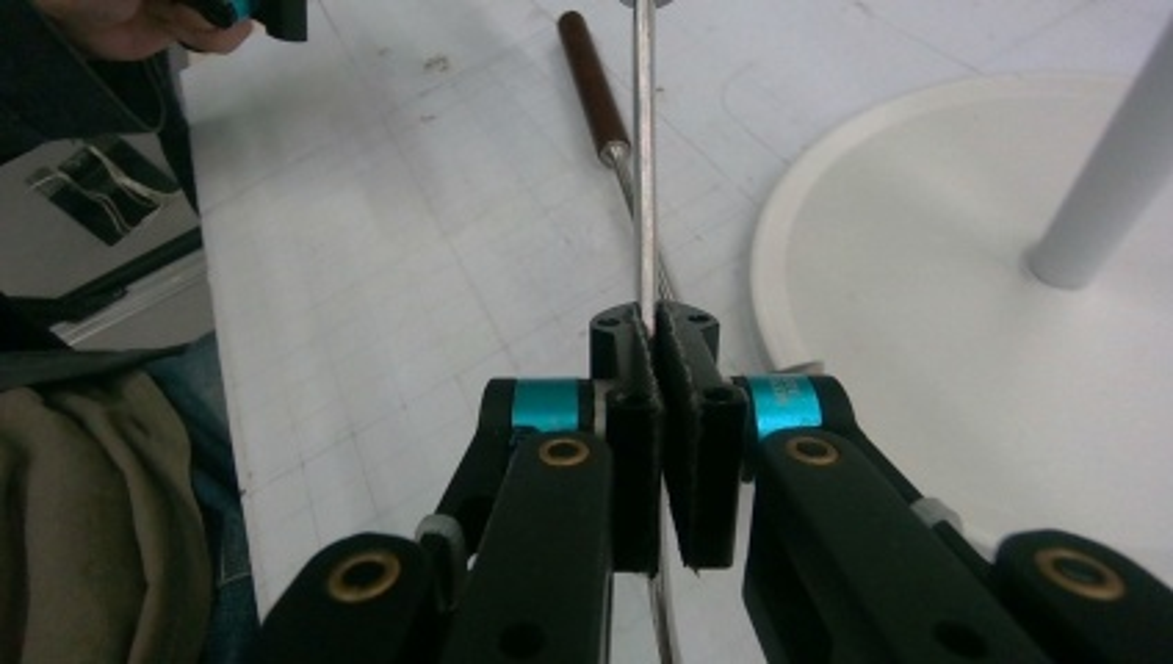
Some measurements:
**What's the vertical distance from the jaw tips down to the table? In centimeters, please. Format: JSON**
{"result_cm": 10.4}

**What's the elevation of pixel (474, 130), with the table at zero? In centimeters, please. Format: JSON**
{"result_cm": 0.0}

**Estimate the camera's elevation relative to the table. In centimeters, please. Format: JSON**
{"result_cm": 20.1}

